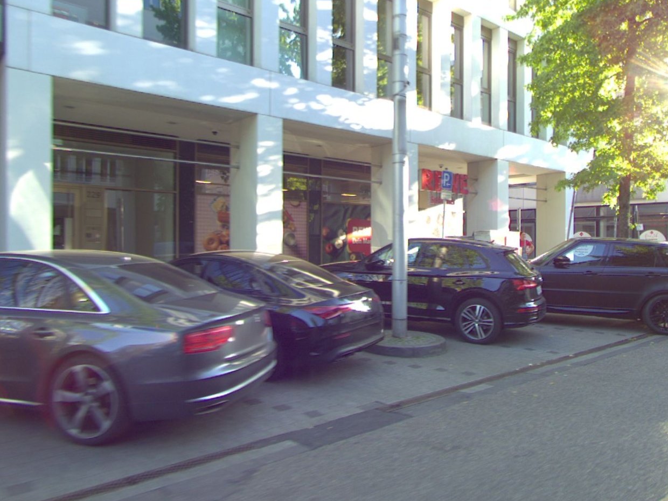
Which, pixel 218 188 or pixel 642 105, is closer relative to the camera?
pixel 642 105

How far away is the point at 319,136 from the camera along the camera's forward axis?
1265cm

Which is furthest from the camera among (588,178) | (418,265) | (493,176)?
(493,176)

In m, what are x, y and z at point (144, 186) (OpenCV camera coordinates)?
(-4.36, -1.42, 12.28)

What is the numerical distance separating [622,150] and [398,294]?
6.82 metres

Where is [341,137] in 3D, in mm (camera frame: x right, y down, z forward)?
(179, -2567, 12516)

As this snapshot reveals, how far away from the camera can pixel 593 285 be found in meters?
10.5

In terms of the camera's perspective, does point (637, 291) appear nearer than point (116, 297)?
No

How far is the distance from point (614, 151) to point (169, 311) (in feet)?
36.3

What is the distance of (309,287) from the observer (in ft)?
20.7

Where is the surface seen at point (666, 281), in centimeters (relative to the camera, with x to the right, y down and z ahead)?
(620, 55, 1004)

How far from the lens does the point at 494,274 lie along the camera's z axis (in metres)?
8.65

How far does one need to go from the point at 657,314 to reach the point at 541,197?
870cm

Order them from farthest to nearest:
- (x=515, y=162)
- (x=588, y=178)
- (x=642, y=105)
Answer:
(x=515, y=162), (x=588, y=178), (x=642, y=105)

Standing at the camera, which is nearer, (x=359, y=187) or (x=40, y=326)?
(x=40, y=326)

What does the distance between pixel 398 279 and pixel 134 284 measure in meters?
4.45

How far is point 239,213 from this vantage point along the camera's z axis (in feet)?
34.4

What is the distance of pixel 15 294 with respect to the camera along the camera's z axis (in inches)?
191

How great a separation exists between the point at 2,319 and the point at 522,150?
47.9ft

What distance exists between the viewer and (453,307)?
29.5 feet

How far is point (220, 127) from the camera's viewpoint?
1198 cm

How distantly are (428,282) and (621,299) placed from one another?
13.3ft

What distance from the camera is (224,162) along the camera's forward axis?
10293mm
